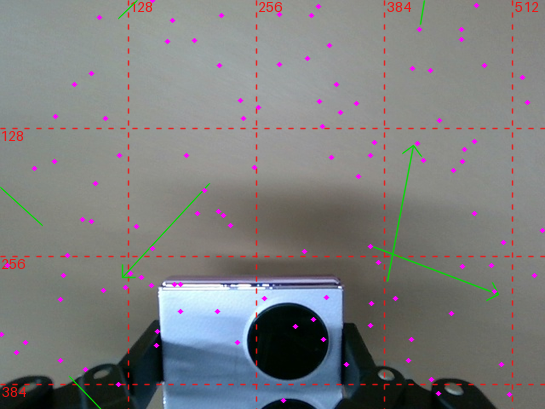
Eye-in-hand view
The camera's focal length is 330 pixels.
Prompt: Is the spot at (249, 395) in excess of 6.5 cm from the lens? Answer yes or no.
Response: yes

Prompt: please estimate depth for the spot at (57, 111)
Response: 19.9 cm

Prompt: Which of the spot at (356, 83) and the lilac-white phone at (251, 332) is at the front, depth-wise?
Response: the lilac-white phone at (251, 332)

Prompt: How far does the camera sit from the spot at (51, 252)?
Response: 21.7 cm

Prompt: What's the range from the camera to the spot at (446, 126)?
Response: 18.8 cm

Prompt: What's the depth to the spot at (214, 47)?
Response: 18.7 cm

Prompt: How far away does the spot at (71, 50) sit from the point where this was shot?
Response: 19.2 cm

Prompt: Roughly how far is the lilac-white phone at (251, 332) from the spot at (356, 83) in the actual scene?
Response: 14.3 cm

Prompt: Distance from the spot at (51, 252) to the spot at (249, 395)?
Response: 16.8 cm

